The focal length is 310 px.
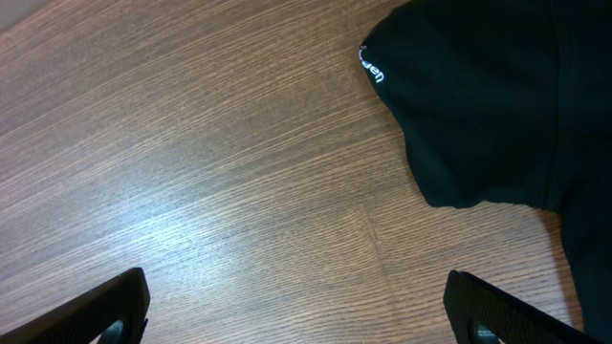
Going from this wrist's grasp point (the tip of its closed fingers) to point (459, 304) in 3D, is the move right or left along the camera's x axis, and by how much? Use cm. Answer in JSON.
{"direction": "right", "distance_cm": 4.5}

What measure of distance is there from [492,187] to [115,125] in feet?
1.001

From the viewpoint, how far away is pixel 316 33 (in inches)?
9.46

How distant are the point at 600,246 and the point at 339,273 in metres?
0.162

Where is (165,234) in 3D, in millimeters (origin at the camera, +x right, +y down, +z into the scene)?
(-118, 55, 265)

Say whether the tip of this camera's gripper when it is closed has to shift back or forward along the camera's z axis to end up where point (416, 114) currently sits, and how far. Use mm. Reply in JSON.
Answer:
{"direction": "forward", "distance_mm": 110}

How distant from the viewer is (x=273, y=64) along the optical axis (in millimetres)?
247

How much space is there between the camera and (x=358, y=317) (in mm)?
230

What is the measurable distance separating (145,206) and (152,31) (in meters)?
0.154

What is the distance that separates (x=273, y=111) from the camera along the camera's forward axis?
0.247 meters

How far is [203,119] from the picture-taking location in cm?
25.9

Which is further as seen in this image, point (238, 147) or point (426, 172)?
point (238, 147)

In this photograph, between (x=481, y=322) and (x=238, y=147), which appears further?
(x=238, y=147)

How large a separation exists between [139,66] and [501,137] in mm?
290

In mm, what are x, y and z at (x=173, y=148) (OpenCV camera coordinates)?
(-111, -19, 264)

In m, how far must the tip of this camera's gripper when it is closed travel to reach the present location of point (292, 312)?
0.165

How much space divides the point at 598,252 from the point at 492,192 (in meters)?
0.068

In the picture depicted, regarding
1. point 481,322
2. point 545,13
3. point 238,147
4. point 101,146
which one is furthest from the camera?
point 101,146

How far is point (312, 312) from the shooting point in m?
0.238

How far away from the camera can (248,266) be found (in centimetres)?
24.9

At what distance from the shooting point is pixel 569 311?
20.2 cm

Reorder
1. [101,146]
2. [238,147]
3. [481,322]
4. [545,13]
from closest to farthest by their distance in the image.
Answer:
1. [481,322]
2. [545,13]
3. [238,147]
4. [101,146]

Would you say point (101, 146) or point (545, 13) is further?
point (101, 146)

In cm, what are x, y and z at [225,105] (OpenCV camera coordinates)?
(-6.4, -5.4, 25.5)

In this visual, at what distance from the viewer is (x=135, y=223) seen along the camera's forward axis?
0.271 meters

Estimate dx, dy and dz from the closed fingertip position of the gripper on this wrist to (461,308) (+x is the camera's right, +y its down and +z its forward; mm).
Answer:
(45, 4, -8)

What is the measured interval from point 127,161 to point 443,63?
0.264m
